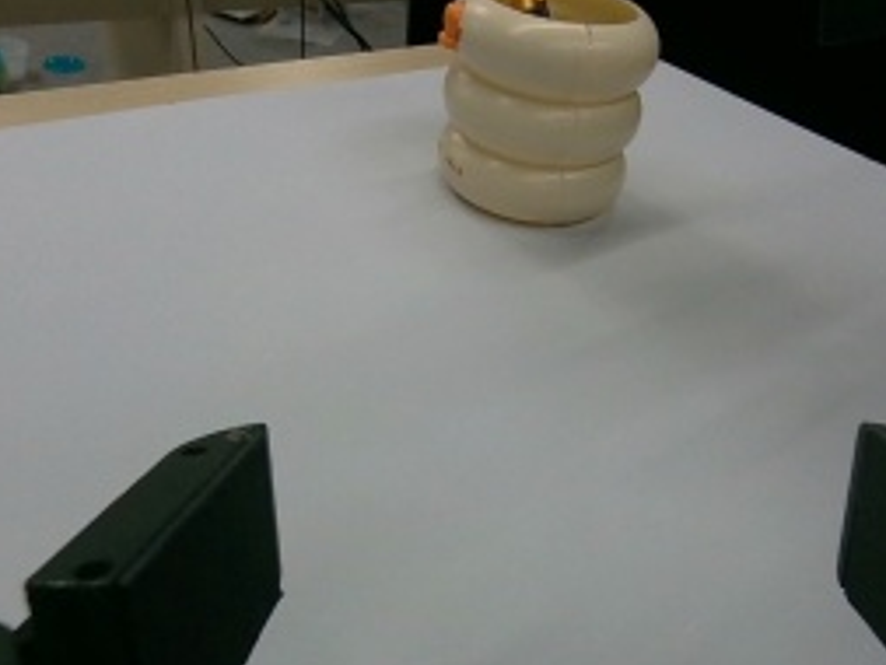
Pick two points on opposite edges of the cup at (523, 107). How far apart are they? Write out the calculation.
Physical size ≈ 9.5 cm
Edge pixels: (447, 105), (640, 112)
Apparent size = √((640 - 447)² + (112 - 105)²) = 193 px
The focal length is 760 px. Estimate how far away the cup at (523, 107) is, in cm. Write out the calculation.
Depth = focal length · physical size / apparent size = 760 · 9.5 / 193 = 37.4 cm
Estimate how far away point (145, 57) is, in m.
1.75
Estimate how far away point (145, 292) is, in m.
0.31
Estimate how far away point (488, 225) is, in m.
0.39
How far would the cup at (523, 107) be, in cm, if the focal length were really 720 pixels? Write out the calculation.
Depth = focal length · physical size / apparent size = 720 · 9.5 / 193 = 35.4 cm
